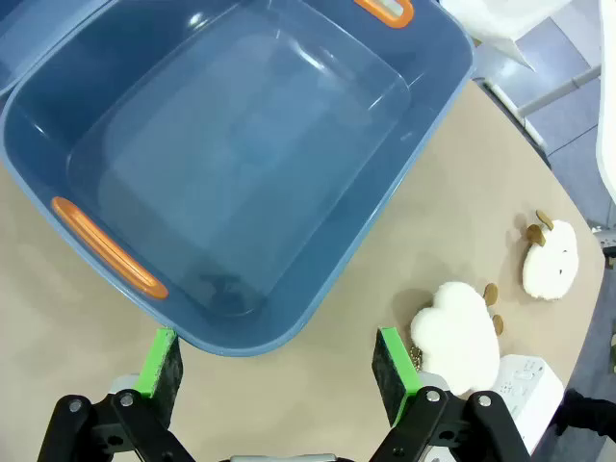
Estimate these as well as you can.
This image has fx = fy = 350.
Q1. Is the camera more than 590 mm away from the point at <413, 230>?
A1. No

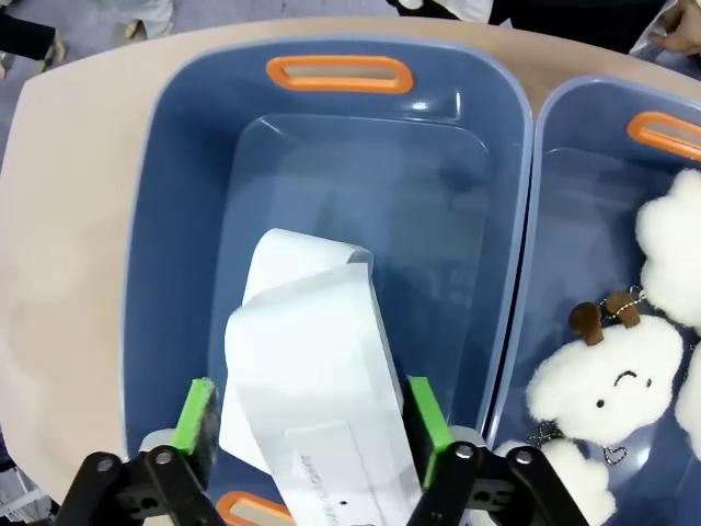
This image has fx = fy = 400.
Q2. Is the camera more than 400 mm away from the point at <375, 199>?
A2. No

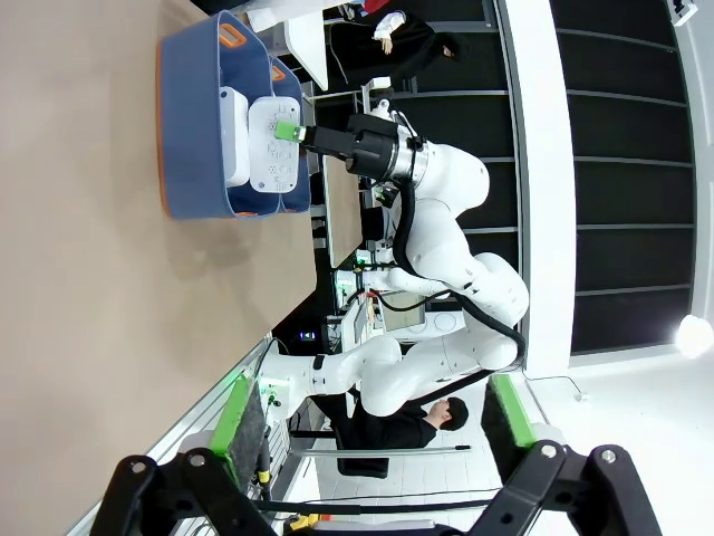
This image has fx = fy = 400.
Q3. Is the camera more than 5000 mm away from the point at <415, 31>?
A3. No

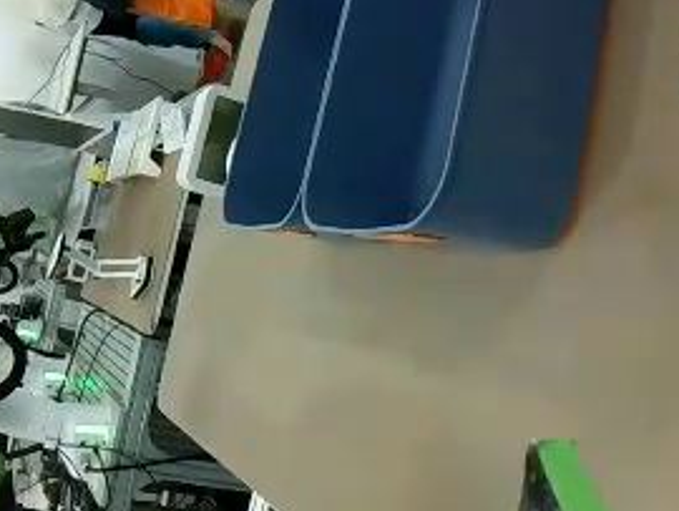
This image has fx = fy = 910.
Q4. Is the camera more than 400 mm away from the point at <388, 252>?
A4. Yes

